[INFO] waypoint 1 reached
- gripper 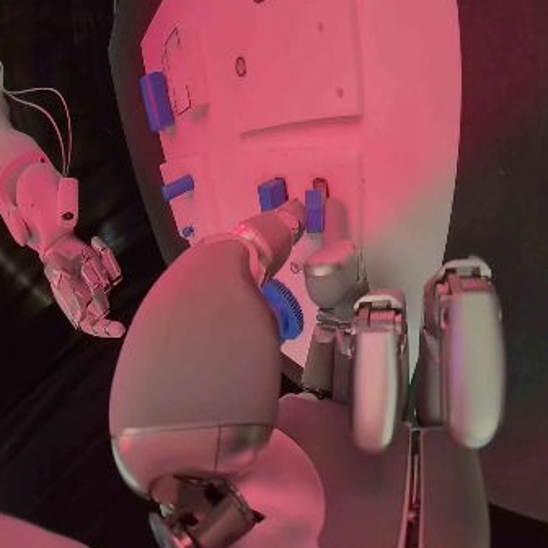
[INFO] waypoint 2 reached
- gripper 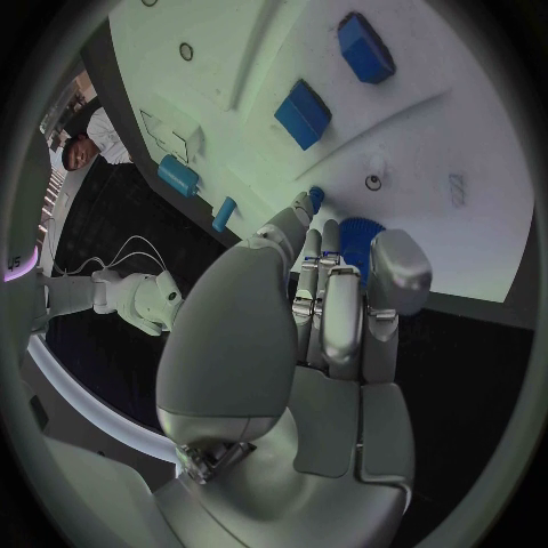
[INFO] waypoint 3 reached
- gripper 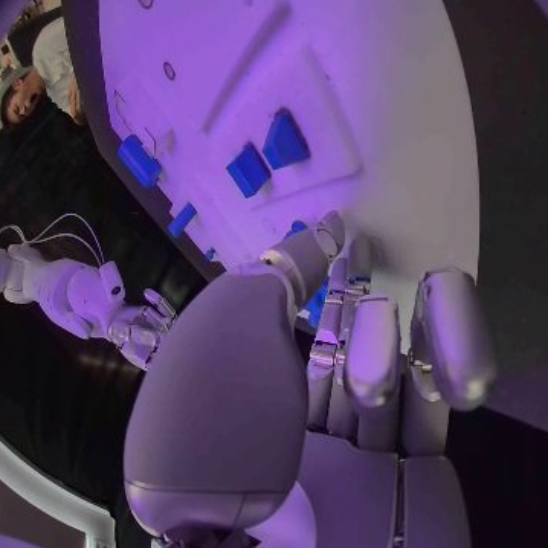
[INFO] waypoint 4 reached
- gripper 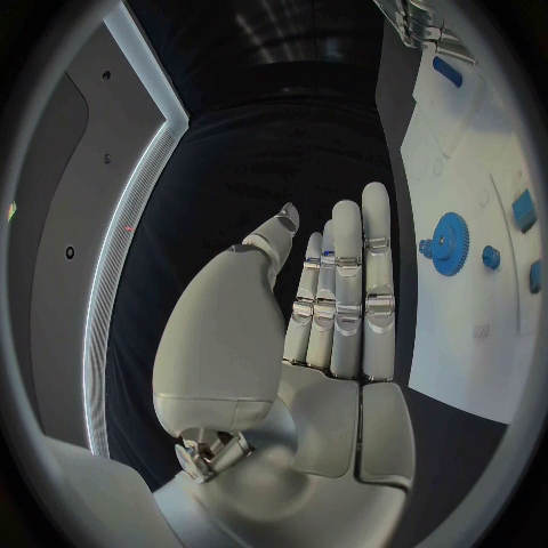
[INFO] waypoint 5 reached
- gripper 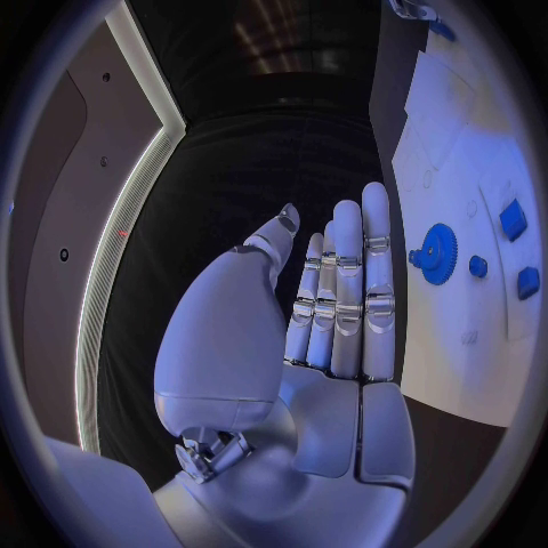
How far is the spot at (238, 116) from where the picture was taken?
107.3 centimeters
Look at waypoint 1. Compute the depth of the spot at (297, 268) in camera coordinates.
19.6 centimeters
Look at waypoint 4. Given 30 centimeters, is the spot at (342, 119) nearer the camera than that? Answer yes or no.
no
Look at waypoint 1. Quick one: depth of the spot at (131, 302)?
121.2 centimeters
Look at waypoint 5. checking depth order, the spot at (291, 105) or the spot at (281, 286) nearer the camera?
the spot at (281, 286)
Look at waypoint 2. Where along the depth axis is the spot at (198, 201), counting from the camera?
32.2 centimeters
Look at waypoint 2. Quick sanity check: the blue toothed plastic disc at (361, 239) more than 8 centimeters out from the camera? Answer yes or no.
yes
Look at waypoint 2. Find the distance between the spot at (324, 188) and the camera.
11.8 centimeters
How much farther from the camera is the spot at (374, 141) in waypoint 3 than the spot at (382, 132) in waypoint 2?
2.8 centimeters
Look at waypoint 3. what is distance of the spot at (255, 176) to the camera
12.7 centimeters
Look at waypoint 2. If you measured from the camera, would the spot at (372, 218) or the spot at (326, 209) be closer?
the spot at (372, 218)
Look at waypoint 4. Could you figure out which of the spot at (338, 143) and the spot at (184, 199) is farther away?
the spot at (184, 199)
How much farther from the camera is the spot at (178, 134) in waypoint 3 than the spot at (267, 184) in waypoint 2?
3.1 centimeters
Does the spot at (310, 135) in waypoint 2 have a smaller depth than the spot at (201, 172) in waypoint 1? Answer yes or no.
yes
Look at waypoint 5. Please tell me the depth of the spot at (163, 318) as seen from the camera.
64.7 centimeters
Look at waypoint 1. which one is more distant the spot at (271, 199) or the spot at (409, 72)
the spot at (271, 199)
